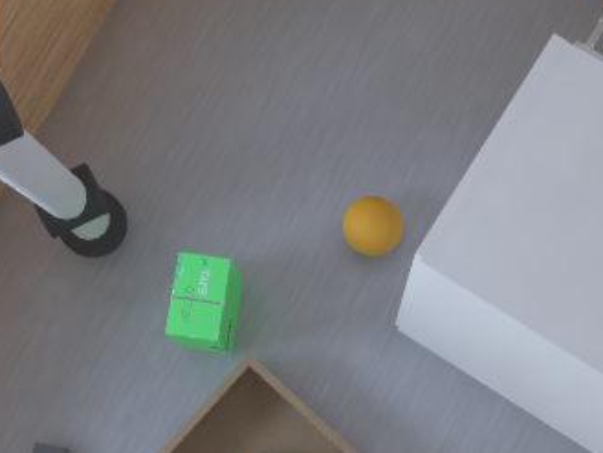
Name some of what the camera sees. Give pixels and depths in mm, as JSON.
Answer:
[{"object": "box", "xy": [204, 303], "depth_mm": 1429}]

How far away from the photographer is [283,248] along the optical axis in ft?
5.271

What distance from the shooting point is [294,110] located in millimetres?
1642

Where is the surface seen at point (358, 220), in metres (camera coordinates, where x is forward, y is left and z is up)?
(1.543, -0.070, 0.007)

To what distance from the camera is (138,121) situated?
64.85 inches

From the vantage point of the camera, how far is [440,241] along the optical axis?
107.5 cm

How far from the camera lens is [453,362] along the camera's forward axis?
1.545 metres

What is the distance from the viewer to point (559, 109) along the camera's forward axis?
3.591 feet

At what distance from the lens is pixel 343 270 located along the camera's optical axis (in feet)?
5.242

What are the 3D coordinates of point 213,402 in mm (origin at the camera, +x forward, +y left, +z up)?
(1497, 105, -210)

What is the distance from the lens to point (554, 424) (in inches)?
59.62
